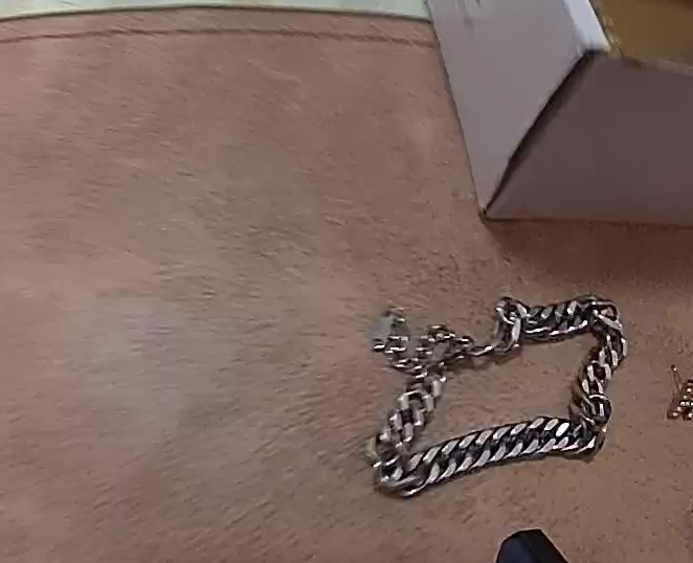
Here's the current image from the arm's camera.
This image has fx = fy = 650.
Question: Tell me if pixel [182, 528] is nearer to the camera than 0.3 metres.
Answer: yes

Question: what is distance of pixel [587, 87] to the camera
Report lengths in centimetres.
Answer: 11.6 centimetres

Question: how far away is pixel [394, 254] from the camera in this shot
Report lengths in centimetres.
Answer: 16.4 centimetres

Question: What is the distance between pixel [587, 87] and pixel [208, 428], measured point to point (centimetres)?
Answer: 11.0 centimetres

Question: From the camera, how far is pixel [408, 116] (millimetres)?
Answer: 182 millimetres

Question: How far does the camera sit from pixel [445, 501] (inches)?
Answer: 5.6 inches

